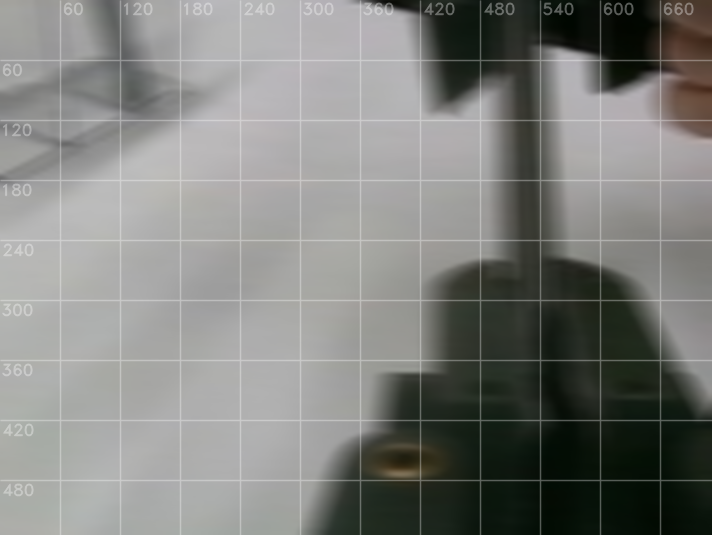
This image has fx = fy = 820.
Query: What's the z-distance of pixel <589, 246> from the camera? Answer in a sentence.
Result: The scene depth at pixel <589, 246> is 0.327 m.
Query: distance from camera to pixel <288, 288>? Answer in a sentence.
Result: The range from the camera to pixel <288, 288> is 0.288 m.
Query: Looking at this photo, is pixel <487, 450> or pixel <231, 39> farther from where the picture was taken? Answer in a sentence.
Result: When pixel <487, 450> and pixel <231, 39> are compared by camera distance, the farther is pixel <231, 39>.
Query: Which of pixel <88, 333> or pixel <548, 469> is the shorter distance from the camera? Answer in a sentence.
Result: Of the two, pixel <88, 333> and pixel <548, 469>, the one nearest the camera is pixel <548, 469>.
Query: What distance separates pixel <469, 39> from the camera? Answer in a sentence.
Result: The z-distance from the camera to pixel <469, 39> is 0.163 m.
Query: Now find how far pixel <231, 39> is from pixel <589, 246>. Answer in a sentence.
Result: The vector from pixel <589, 246> to pixel <231, 39> has a length of 0.250 m.
